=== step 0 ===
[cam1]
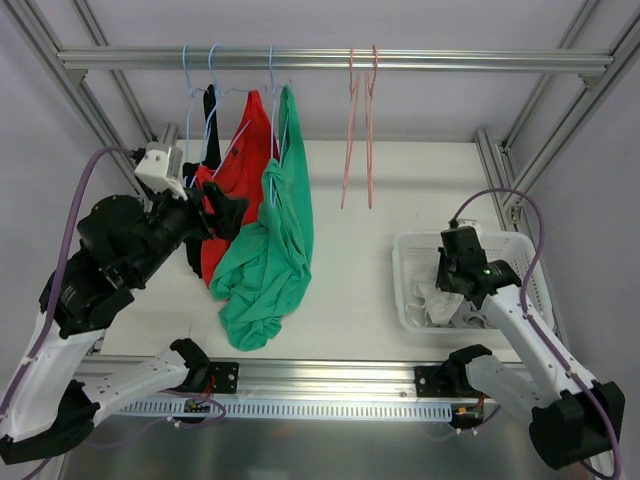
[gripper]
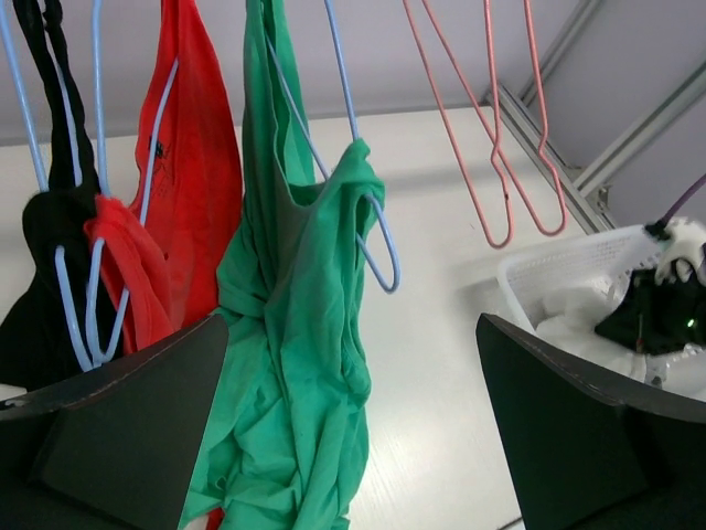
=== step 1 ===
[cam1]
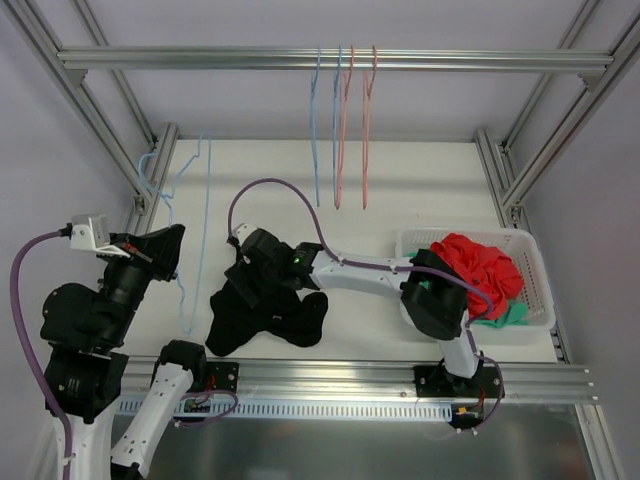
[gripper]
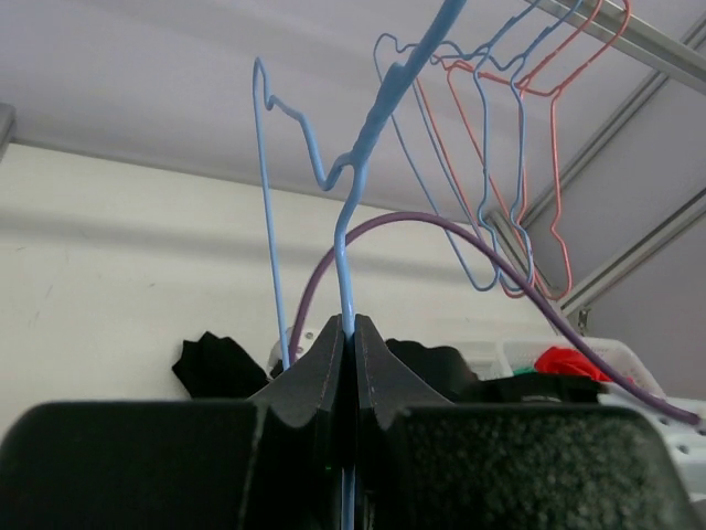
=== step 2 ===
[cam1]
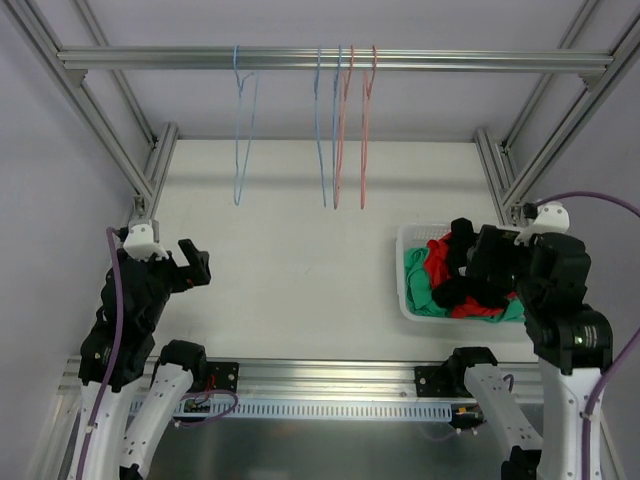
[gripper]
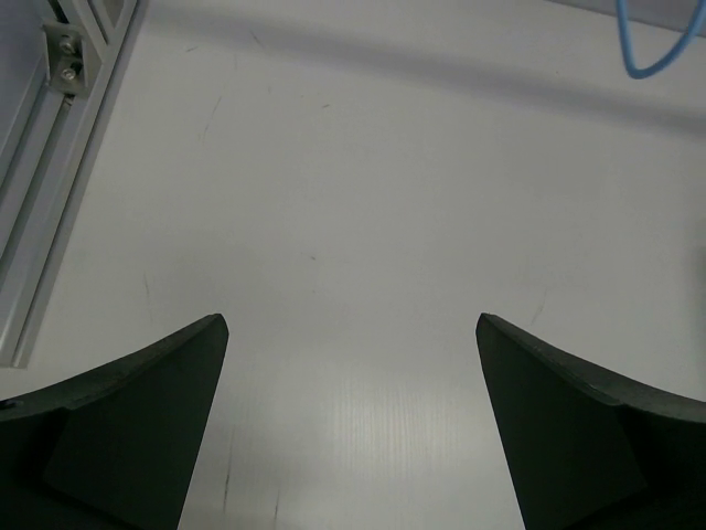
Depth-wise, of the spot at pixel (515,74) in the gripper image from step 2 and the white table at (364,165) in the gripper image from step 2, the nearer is the white table at (364,165) in the gripper image from step 2.
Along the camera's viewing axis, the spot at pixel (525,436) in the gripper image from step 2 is 4.3 inches out.
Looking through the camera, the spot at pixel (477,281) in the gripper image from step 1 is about 36.3 inches away.
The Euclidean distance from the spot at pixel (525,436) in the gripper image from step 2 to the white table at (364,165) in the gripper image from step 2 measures 15.3 inches.
